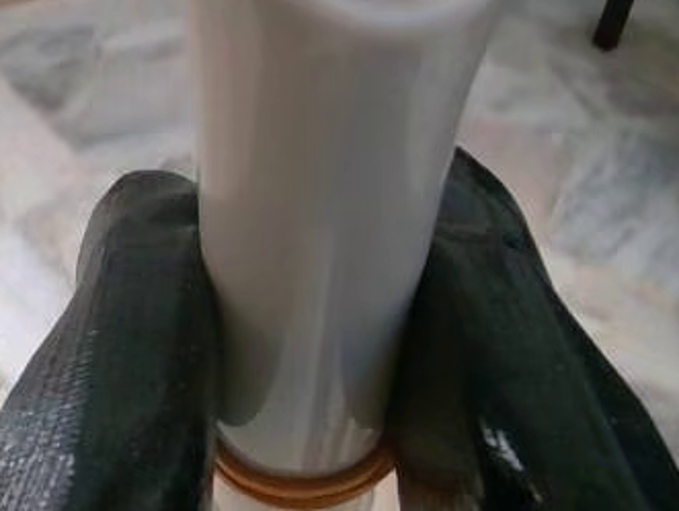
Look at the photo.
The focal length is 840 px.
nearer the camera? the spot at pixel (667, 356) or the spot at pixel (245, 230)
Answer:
The spot at pixel (245, 230) is the nearer one.
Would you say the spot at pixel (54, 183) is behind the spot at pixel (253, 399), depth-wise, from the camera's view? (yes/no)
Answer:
yes
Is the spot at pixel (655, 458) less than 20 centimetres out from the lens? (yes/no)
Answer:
yes
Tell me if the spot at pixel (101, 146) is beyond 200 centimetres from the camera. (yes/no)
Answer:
no
